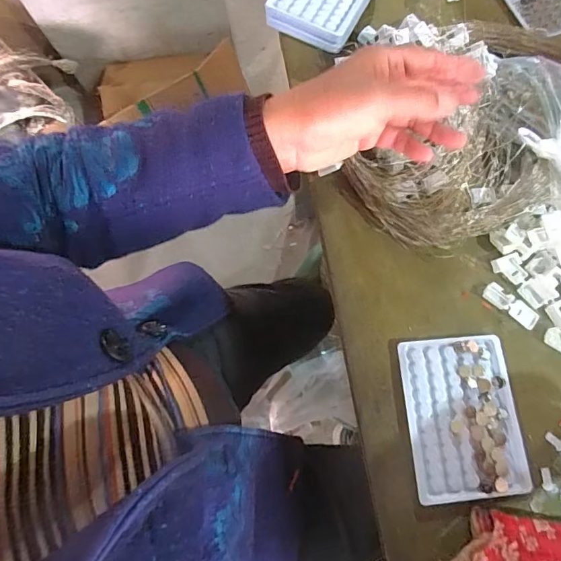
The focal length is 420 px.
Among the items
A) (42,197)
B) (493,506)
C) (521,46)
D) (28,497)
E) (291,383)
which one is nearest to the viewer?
(28,497)

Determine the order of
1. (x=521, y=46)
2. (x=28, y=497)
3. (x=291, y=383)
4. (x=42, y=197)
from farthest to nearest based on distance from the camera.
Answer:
(x=291, y=383)
(x=521, y=46)
(x=42, y=197)
(x=28, y=497)

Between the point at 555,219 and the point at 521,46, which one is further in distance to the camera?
the point at 521,46

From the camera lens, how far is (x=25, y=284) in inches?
9.27

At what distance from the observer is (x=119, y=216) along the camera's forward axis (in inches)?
12.12

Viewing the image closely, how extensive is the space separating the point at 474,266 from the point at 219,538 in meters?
0.332

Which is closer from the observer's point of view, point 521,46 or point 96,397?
point 96,397

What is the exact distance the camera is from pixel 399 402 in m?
0.389

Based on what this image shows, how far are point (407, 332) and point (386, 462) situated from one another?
4.41 inches

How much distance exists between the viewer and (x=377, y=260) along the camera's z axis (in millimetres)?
420

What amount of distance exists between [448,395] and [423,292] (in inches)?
3.74

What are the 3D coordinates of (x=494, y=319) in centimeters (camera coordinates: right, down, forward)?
(21.0, 3.6, 40.4)

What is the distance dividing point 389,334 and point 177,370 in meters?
0.205

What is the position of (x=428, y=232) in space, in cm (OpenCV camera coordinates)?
(14.8, -5.0, 40.7)

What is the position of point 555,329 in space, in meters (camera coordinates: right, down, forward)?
(0.264, 0.045, 0.392)

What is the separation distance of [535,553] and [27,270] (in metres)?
0.414

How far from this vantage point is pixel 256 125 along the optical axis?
26.2cm

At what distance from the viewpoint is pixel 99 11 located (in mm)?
922

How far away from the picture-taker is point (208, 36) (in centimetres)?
104.9

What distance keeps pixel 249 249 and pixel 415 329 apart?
799 millimetres

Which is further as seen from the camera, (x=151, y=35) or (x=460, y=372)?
(x=151, y=35)

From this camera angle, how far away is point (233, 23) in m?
1.318

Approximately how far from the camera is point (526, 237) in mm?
399
